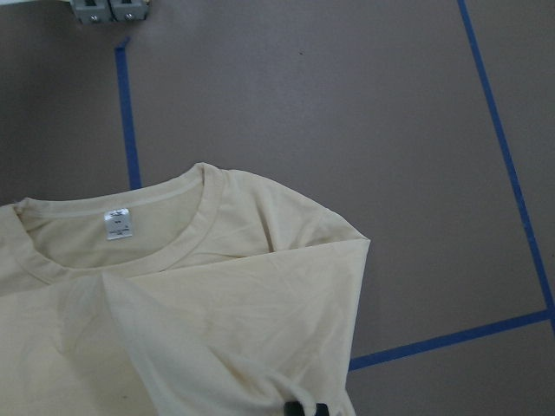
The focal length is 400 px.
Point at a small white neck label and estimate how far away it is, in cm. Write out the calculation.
Location: (116, 220)
Endpoints: (116, 210), (120, 237)
Size in the image = sqrt((120 - 116)^2 + (237 - 210)^2) = 27 px
Real size ≈ 2.5 cm
Distance = focal length * real size / size in the image = 400 * 2.5 / 27 = 37.0 cm
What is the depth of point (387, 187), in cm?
41.8
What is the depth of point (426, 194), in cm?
42.4
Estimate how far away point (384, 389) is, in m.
0.37
